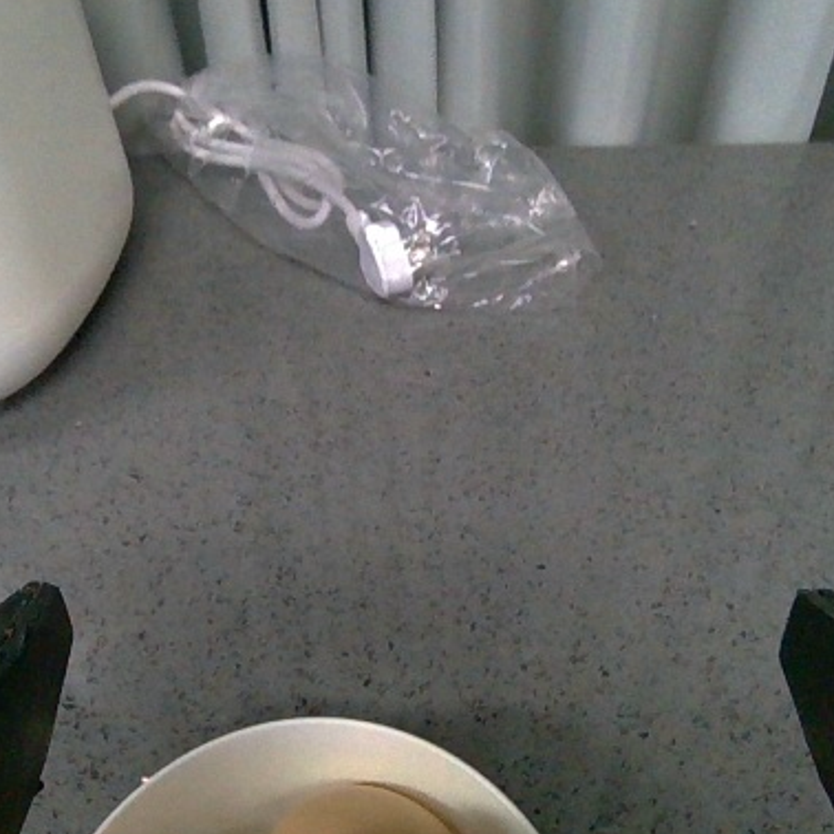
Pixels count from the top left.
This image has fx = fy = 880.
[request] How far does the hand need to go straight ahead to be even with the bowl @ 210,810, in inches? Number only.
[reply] 2.3
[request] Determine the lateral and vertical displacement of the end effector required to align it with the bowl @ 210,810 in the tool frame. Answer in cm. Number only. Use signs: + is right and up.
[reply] (-4.0, -12.0)
